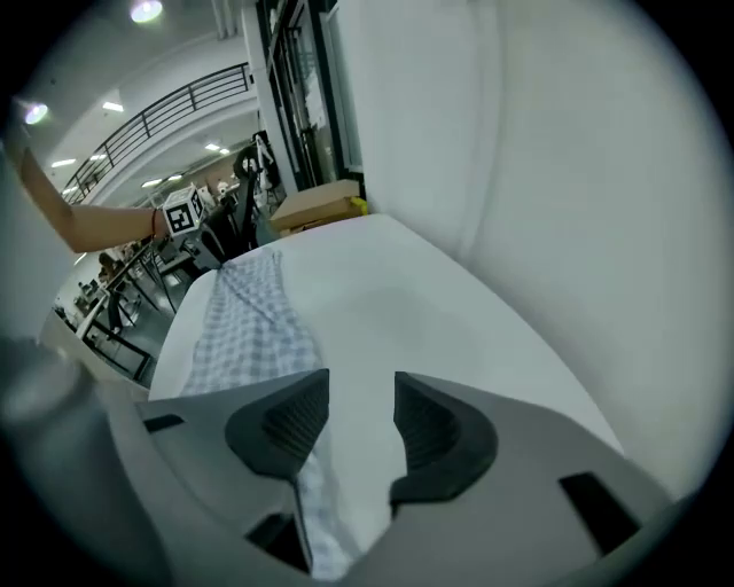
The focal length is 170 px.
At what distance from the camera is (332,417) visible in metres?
0.148

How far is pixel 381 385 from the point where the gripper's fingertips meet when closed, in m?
0.082

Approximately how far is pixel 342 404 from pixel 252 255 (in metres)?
0.436

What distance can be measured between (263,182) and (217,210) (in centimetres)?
284.2

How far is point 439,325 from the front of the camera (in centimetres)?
20.9

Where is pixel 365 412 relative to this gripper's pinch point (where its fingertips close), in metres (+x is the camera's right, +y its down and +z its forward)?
(0.010, 0.068, 0.043)

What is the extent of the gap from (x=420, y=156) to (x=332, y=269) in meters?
0.301

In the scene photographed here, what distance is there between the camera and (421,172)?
0.323 m

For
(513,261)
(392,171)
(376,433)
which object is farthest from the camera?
(392,171)

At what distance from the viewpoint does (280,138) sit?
2.469 meters

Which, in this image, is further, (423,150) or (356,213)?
(356,213)

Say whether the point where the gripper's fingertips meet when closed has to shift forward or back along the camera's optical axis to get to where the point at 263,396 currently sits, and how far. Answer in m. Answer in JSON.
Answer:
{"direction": "back", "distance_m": 0.047}

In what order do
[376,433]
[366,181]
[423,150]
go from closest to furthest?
[376,433] → [423,150] → [366,181]

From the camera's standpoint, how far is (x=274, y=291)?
296mm

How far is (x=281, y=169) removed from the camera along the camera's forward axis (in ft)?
9.363

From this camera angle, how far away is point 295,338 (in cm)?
22.0

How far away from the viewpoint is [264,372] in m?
0.187

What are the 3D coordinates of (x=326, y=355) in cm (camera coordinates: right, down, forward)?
(-4.3, 8.1, 19.8)

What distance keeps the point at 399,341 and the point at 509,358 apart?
13.7 cm

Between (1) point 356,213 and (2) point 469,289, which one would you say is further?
(1) point 356,213

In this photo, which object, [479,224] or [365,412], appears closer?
[365,412]

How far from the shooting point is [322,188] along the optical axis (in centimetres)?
57.0

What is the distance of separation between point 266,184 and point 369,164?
3527 mm

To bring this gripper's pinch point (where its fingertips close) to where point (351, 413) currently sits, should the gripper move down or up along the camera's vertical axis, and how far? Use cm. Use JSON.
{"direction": "down", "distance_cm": 7.0}

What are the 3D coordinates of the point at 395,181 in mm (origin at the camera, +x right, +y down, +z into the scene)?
(85, -276, 402)

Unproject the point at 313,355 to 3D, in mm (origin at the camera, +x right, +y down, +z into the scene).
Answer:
(-59, 82, 199)

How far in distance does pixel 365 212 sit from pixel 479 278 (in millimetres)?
408
